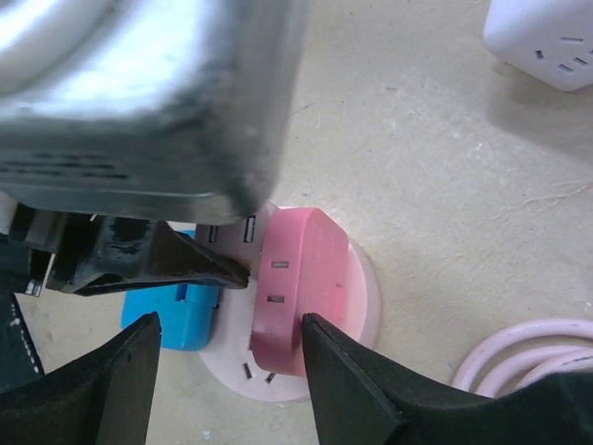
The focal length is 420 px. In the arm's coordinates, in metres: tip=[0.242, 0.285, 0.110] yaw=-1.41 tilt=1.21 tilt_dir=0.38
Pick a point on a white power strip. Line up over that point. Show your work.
White power strip: pixel (561, 39)
Going straight down, the gripper lands at: (231, 314)
Gap right in the image ≈ 0.123 m
Gap up in the image ≈ 0.106 m
Image right, in the arm's axes = (cos(yaw), sin(yaw)) = (cos(-1.41), sin(-1.41)) = (0.160, -0.987)
Image up, in the arm's axes = (-sin(yaw), cos(yaw)) = (0.987, 0.160)
Move = gap right × image right + gap up × image up = 0.123 × (0.160, -0.987) + 0.106 × (0.987, 0.160) = (0.124, -0.104) m
Target = tip + move = (0.242, 0.285) + (0.124, -0.104) = (0.366, 0.181) m
Distance to move = √(0.124² + (-0.104)²) = 0.162 m
Already lined up (within 0.02 m)? 0.162 ≥ 0.02, so no
